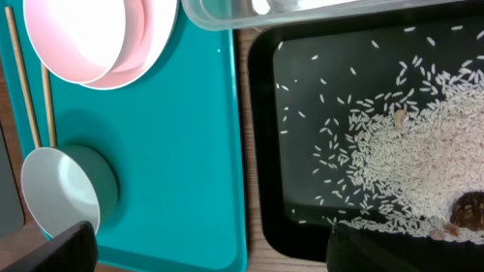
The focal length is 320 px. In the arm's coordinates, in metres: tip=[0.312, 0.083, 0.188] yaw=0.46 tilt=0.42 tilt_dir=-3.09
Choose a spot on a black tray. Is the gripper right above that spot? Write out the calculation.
Black tray: pixel (466, 262)
Going straight down, the gripper lands at: (298, 112)
Offset right in the picture: about 0.130 m
Offset up in the picture: about -0.097 m
Picture right, in the arm's axes = (cos(yaw), sin(yaw)) = (cos(0.46), sin(0.46)) = (0.896, 0.444)
Picture up, in the arm's axes = (-sin(yaw), cos(yaw)) = (-0.444, 0.896)
Move = offset right * picture right + offset up * picture up = 0.130 * (0.896, 0.444) + (-0.097) * (-0.444, 0.896) = (0.160, -0.029) m
Target = tip + move = (0.312, 0.083) + (0.160, -0.029) = (0.472, 0.054) m
Distance to move = sqrt(0.160^2 + (-0.029)^2) = 0.163 m
Lined up (within 0.02 m)? 0.163 >= 0.02, so no
